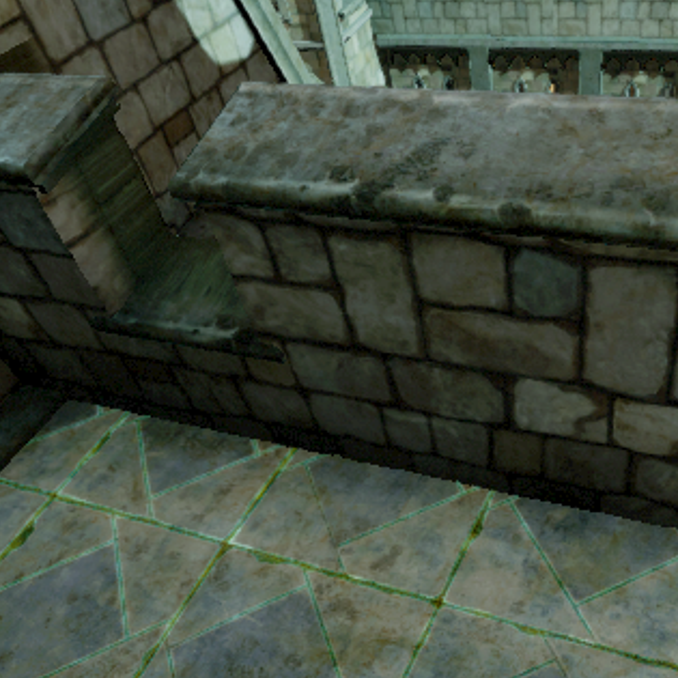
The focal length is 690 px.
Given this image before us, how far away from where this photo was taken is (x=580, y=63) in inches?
770

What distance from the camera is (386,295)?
2915 mm

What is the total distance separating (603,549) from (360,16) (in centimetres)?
2085

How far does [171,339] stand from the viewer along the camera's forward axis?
12.3 feet

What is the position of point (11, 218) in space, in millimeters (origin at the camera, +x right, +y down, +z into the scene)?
(-1490, -512, 3744)

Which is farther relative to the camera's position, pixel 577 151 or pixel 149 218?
pixel 149 218

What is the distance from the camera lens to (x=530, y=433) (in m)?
3.05

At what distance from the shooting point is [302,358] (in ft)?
11.3

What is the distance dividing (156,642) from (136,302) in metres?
1.76

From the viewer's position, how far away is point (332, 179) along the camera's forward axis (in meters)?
2.75

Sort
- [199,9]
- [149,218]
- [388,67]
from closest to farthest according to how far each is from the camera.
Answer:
1. [149,218]
2. [199,9]
3. [388,67]

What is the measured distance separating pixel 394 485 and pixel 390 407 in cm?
51

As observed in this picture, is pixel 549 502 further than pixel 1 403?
No

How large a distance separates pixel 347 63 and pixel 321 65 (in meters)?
0.75

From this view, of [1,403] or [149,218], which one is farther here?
[1,403]

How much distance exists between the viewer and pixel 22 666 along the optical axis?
334cm

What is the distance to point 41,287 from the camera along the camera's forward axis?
4054 mm

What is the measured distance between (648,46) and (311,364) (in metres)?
18.8

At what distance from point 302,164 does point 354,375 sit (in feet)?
3.22

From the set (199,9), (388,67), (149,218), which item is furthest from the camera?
(388,67)

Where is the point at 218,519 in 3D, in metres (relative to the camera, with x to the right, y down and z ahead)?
(-0.63, 0.99, 3.75)

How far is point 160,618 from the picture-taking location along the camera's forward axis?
3.35m

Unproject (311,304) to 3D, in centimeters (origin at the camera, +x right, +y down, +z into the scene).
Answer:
(-10, -13, 316)
